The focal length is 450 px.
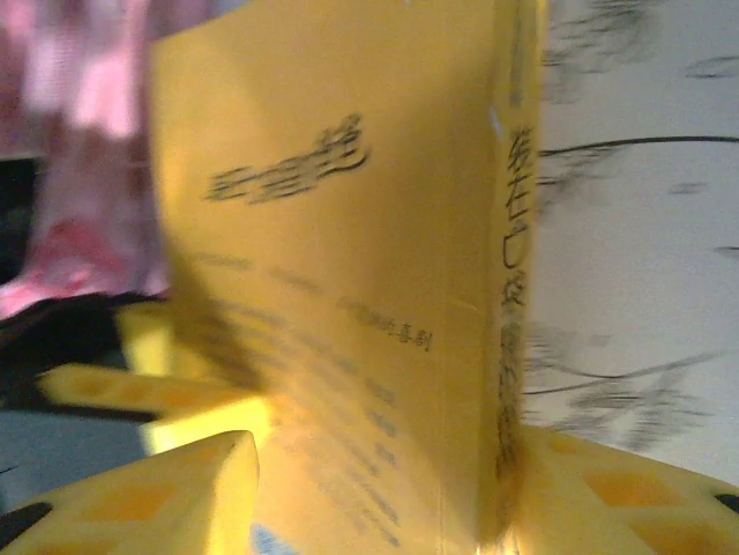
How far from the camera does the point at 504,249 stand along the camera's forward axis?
3.43 inches

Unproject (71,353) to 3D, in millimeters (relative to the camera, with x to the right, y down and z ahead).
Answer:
(-110, 28, 162)

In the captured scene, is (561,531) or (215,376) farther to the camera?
(215,376)

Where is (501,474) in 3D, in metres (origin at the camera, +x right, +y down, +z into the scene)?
(0.026, 0.040, 0.092)

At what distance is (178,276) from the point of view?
16.9cm

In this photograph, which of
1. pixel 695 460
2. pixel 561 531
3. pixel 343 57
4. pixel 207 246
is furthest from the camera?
pixel 207 246

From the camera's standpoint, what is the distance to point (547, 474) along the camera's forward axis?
70 mm

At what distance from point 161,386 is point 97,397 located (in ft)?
0.054

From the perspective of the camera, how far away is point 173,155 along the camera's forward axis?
0.163 m

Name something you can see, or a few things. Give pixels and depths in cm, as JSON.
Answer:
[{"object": "book", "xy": [335, 231], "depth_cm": 12.4}]

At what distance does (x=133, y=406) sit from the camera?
0.398 ft

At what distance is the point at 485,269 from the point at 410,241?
0.071 feet

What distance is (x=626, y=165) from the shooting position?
86 mm

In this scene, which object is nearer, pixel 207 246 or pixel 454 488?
pixel 454 488

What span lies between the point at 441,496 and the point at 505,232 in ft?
0.201

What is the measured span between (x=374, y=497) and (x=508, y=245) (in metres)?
0.079

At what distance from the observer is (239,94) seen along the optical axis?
0.143 m

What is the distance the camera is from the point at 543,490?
2.81 inches
